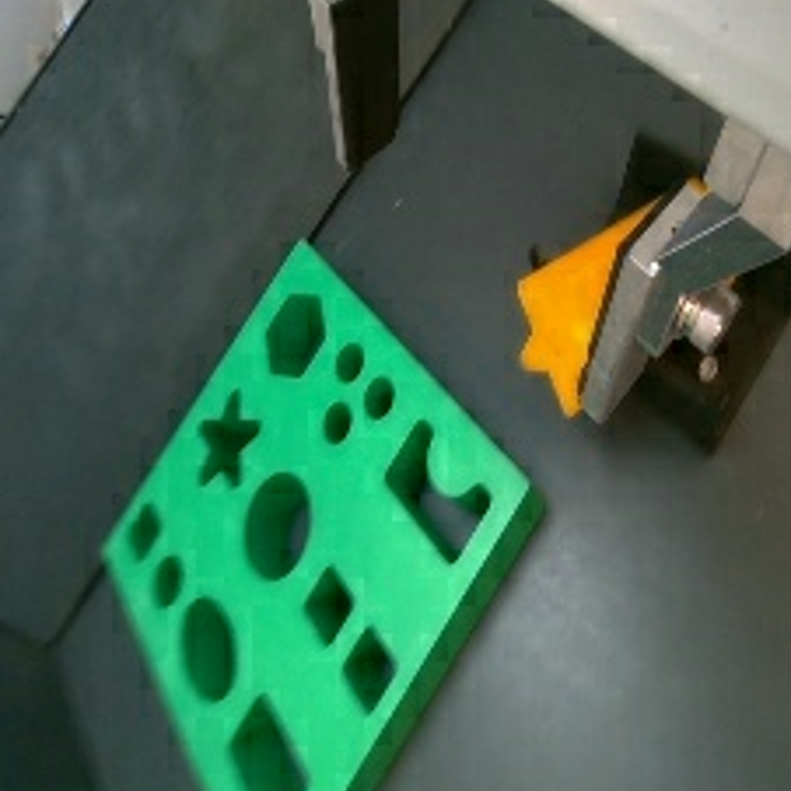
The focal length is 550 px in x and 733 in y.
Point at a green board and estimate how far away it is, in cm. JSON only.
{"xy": [320, 537], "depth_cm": 34.3}
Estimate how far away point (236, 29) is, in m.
0.436
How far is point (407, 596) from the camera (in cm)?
31.2
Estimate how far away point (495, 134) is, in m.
0.442
